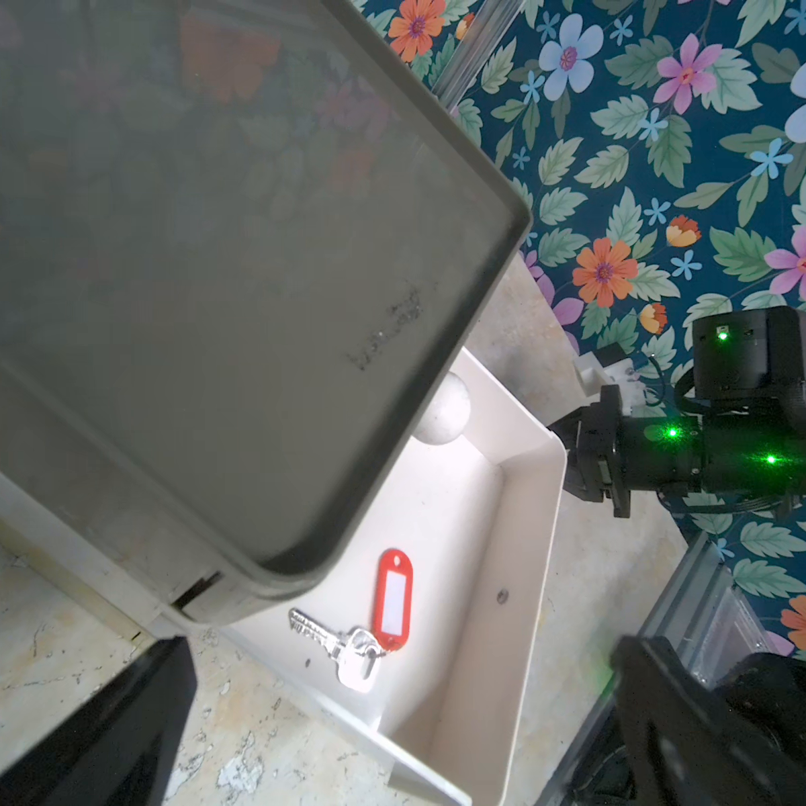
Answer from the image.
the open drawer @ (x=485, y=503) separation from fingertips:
22 cm.
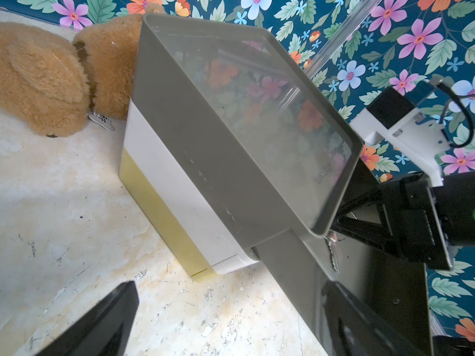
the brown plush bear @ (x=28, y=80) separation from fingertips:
28 cm.
